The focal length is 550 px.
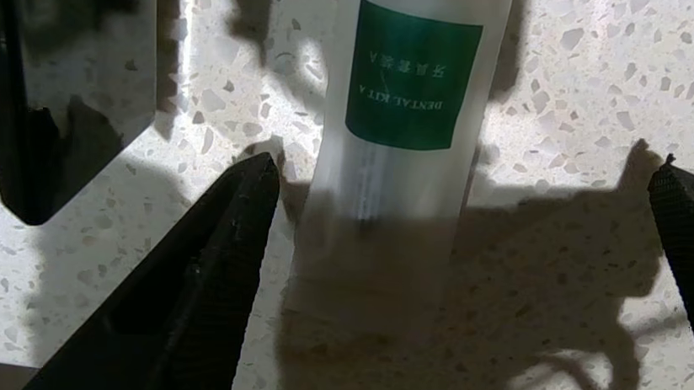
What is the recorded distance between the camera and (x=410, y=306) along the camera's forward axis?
0.508ft

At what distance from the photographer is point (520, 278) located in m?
0.148

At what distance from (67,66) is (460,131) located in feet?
0.241

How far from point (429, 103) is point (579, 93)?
3.8 cm

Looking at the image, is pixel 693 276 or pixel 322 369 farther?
pixel 322 369

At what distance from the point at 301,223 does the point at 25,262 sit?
78 millimetres

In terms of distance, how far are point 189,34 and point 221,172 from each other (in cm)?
3.4

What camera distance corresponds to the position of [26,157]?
3.21 inches

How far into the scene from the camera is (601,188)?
0.132 meters

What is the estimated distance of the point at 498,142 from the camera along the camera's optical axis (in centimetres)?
13.0

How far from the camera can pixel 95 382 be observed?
8.1 centimetres

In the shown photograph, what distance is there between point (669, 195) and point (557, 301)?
0.143 ft

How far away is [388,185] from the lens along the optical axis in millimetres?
127

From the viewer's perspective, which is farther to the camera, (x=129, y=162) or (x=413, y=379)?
(x=413, y=379)

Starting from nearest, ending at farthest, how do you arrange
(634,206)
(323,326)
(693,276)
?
1. (693,276)
2. (634,206)
3. (323,326)

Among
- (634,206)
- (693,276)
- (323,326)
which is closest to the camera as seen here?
(693,276)

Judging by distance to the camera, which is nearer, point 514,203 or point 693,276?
point 693,276

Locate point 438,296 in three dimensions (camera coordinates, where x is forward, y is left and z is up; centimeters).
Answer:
(15.4, -2.6, -2.9)

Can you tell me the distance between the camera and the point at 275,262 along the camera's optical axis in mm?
155

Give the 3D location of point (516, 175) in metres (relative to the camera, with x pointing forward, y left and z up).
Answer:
(0.134, -0.043, 0.005)

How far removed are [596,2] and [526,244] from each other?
0.205 ft

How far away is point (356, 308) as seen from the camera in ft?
0.513

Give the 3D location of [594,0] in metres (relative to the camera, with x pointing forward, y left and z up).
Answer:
(0.113, -0.053, 0.042)
